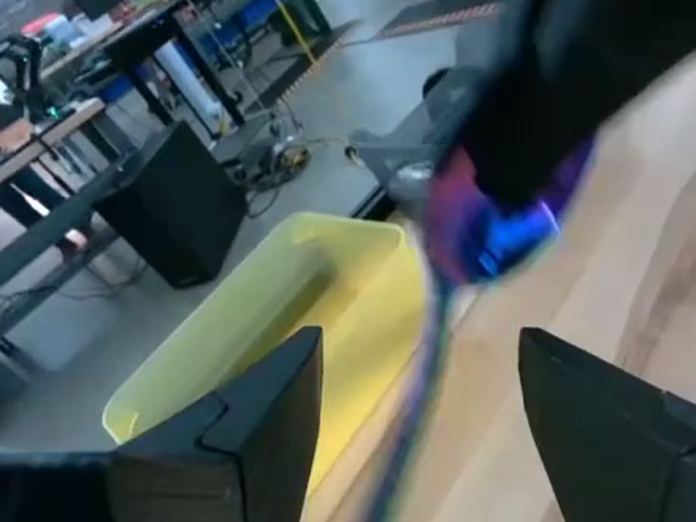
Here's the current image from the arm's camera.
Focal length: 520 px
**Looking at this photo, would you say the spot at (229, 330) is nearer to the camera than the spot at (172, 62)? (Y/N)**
Y

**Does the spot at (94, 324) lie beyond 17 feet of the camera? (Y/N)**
N

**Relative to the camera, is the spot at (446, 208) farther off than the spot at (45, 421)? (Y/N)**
N

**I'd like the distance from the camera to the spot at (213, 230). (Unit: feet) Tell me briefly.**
The distance between the lens and the spot at (213, 230) is 8.1 feet.

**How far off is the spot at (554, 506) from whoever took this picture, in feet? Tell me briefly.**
Measured from the camera, the spot at (554, 506) is 0.7 feet away.

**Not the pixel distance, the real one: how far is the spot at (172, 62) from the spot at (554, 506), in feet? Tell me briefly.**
Measured point to point, the spot at (172, 62) and the spot at (554, 506) are 12.0 feet apart.

